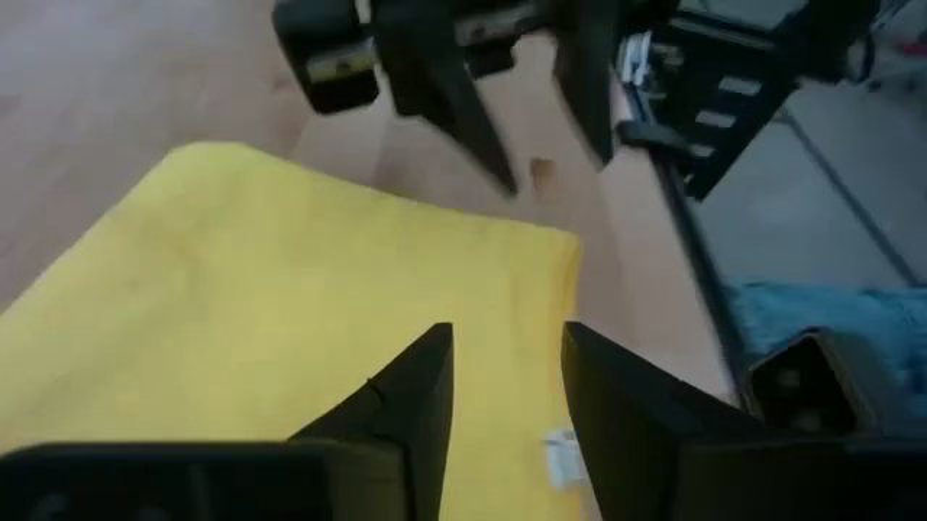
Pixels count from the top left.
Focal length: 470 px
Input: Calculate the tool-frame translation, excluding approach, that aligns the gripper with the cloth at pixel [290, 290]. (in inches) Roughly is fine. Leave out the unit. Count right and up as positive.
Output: -3, -1
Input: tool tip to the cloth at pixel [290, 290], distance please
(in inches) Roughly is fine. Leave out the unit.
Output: 5
